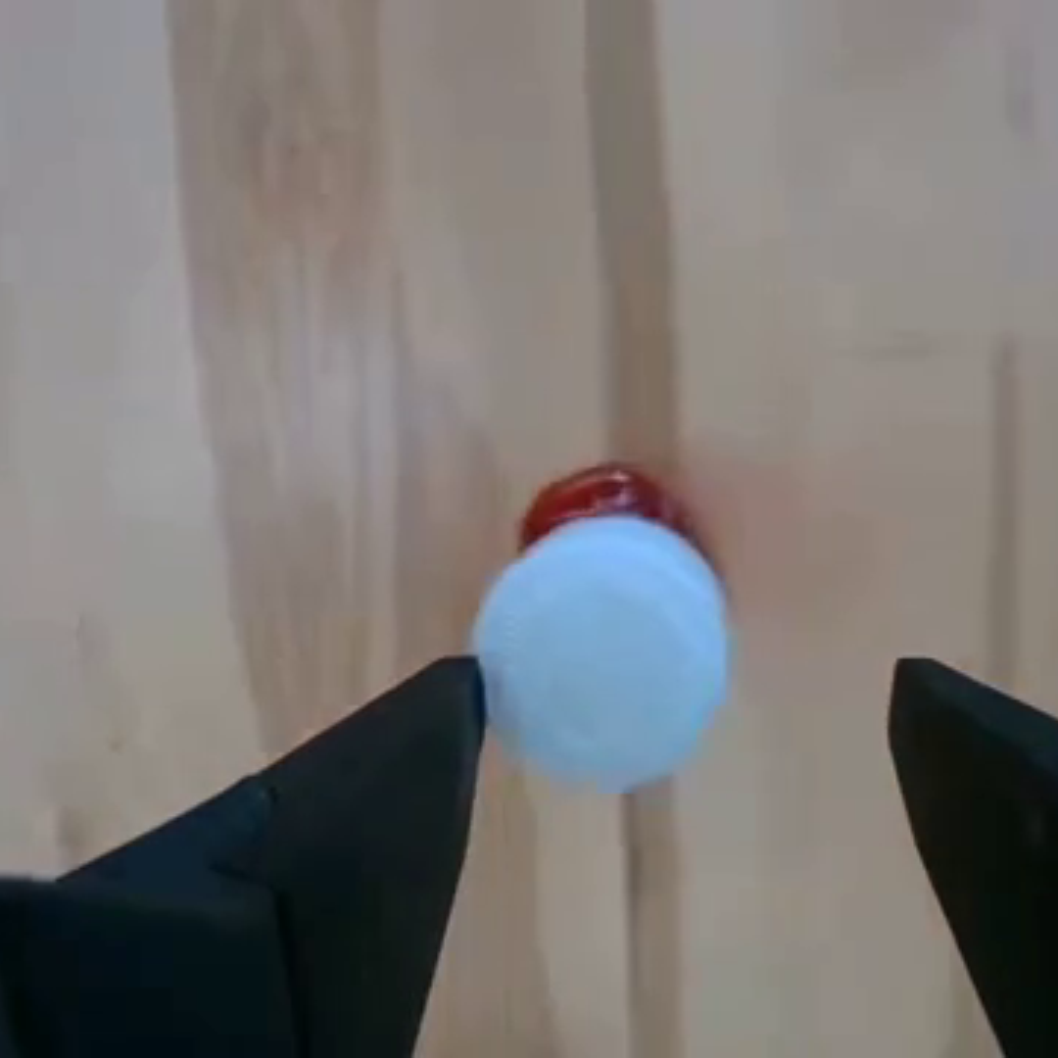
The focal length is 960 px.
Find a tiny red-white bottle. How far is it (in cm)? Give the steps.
Location: (603, 636)
Edge pixels: (497, 577), (726, 684)
Apparent size = sqrt((726 - 497)^2 + (684 - 577)^2) = 253 px
Real size ≈ 2.8 cm
Depth = focal length * real size / apparent size = 960 * 2.8 / 253 = 10.6 cm
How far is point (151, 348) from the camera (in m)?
0.208
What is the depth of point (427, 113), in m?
0.200
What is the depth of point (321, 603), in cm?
21.4
